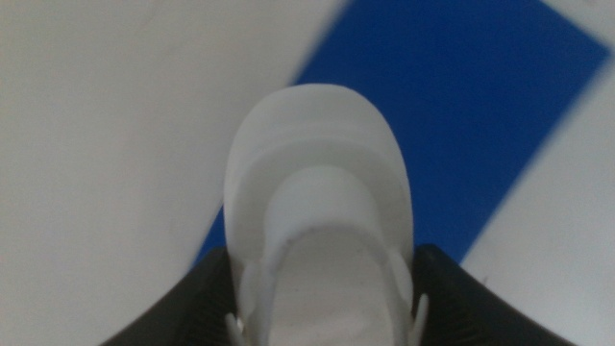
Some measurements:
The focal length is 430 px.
Query: how far is pixel 110,21 from pixel 165,281 in real life
(Unit: millimetres) Just the number.
Result: 111
Query: What is the distance between the camera and pixel 12,97? (Unit: millimetres) Just the number.
Result: 180
Query: depth from camera for the white table @ 116,126
(Unit: millimetres) Just the number.
Result: 180
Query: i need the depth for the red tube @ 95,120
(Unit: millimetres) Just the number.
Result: red tube not found
